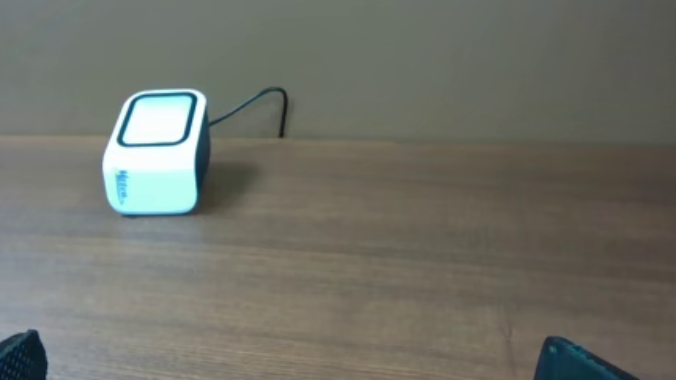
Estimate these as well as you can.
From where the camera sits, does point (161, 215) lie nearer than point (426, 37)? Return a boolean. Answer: True
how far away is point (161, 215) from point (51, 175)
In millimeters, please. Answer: 182
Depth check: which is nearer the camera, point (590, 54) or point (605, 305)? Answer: point (605, 305)
